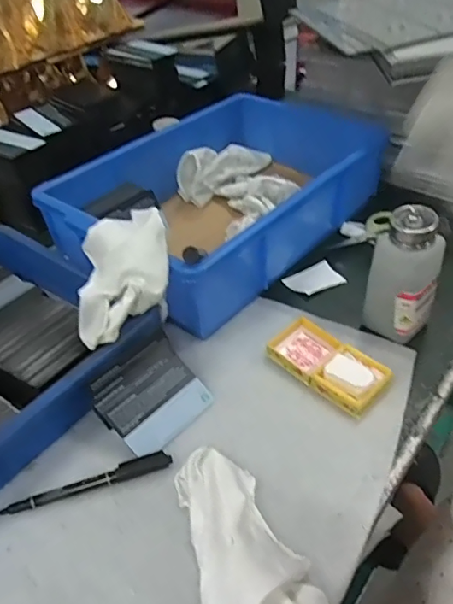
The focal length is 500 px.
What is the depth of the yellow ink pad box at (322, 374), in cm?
46.7
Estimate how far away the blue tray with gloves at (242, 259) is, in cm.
61.0
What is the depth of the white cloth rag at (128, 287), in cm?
44.9
